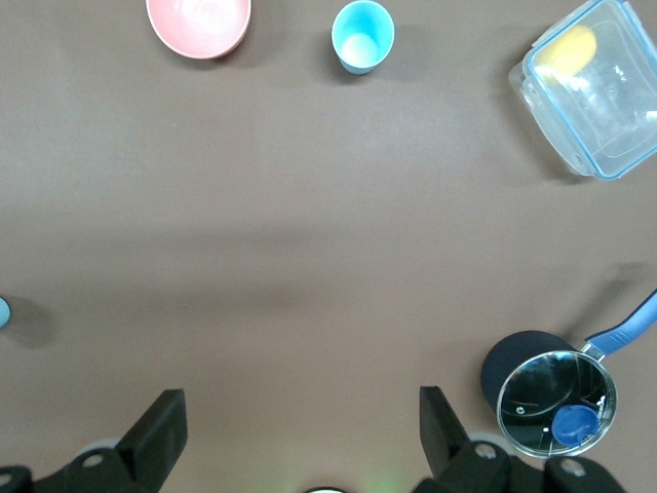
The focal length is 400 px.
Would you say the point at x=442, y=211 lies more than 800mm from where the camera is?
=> Nope
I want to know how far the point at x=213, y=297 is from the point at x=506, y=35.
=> 580mm
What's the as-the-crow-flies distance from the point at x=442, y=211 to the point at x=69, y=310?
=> 619mm
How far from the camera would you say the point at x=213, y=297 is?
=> 634mm
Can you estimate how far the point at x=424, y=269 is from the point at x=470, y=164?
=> 171mm
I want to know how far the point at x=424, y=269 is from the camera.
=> 617mm
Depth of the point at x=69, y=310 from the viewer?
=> 644mm
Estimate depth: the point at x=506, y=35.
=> 549mm
